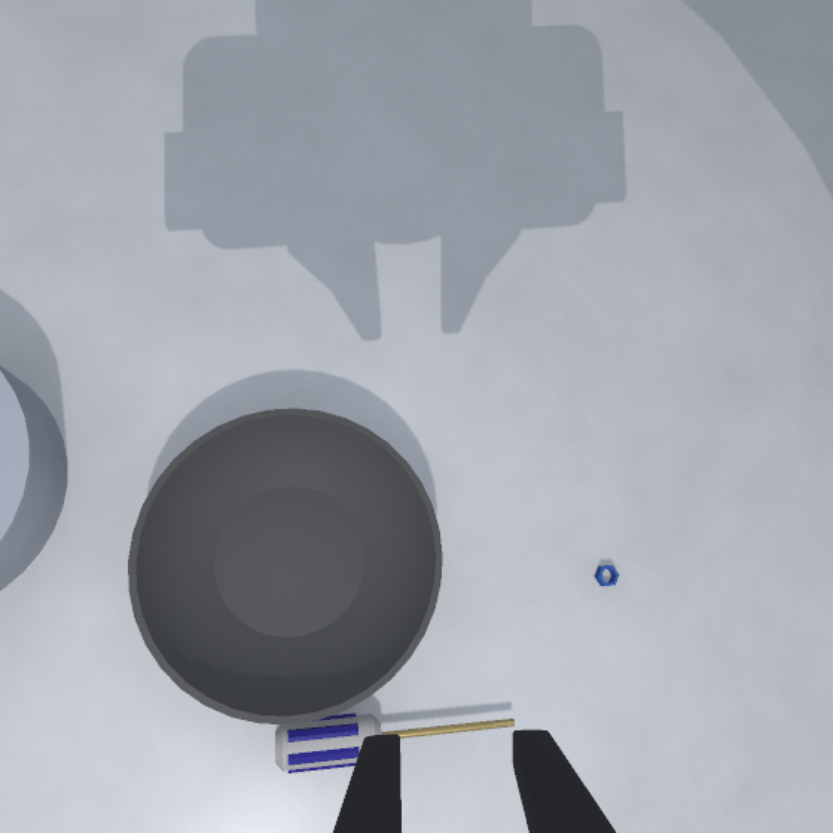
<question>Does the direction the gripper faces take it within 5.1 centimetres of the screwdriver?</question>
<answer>nope</answer>
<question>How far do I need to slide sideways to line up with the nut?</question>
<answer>9.5 centimetres to the right</answer>
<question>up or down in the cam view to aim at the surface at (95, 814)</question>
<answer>down</answer>
